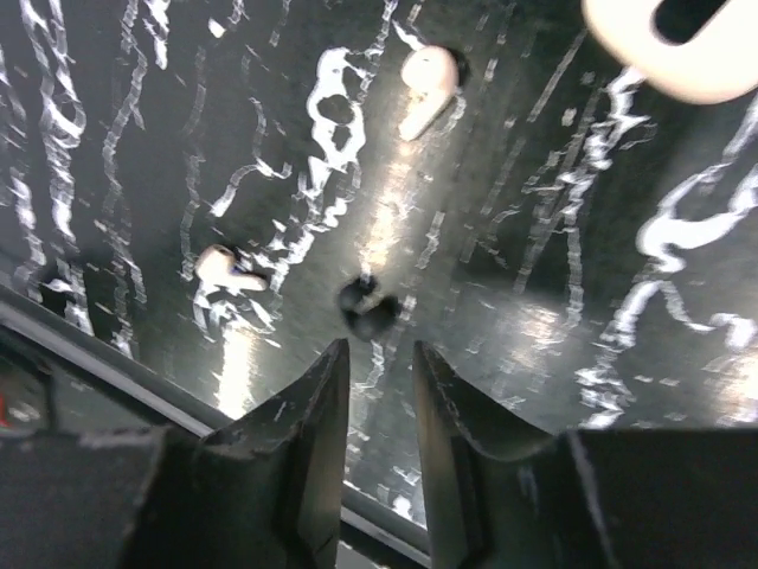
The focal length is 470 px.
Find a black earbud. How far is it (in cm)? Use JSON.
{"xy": [370, 323], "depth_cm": 19.5}
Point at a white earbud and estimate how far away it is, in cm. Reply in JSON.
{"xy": [430, 70], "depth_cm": 14.9}
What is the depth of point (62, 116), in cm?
24.0
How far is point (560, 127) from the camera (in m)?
0.15
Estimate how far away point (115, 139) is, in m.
0.23
